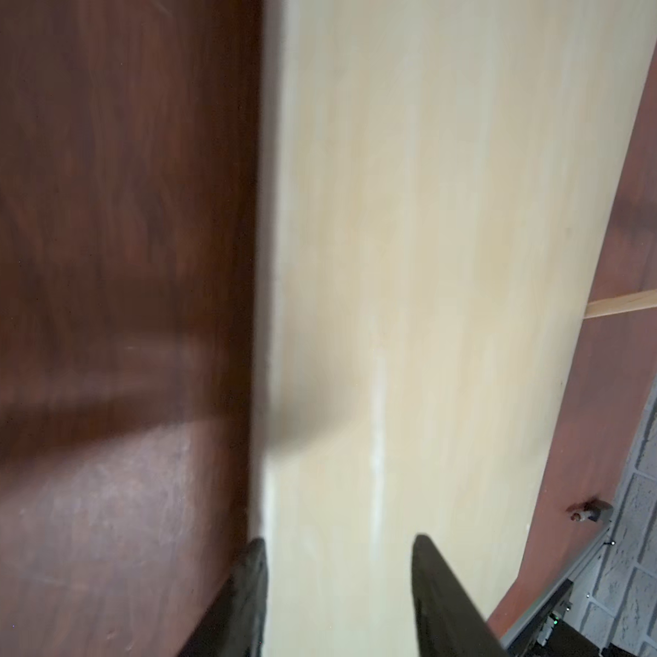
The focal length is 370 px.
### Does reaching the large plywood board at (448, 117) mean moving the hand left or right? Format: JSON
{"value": "right"}

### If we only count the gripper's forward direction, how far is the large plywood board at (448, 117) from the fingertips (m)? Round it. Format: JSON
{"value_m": 0.08}

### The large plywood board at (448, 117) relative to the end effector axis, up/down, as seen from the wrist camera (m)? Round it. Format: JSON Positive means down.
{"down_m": -0.09}

